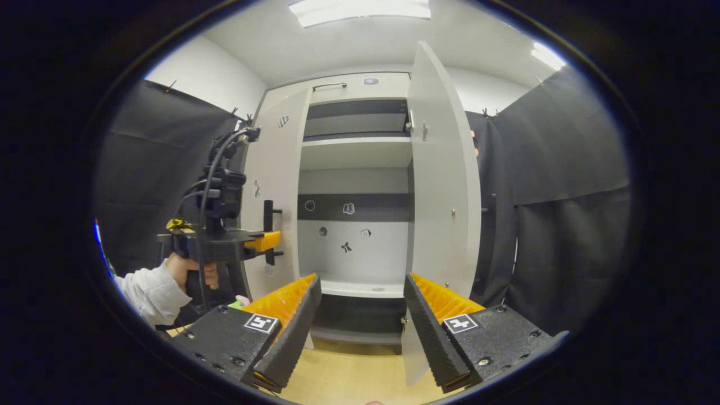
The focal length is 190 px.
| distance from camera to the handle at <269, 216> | 31.1 cm |
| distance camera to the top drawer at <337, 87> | 44.9 cm |
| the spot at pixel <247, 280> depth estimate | 43.0 cm |
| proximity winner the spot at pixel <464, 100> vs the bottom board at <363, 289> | the bottom board at <363, 289> |
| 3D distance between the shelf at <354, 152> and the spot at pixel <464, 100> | 111.6 cm |
